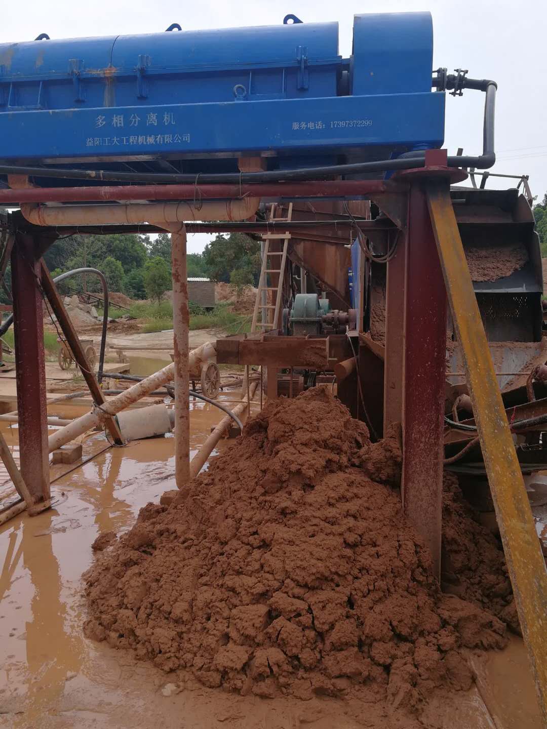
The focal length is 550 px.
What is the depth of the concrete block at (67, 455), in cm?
727.9
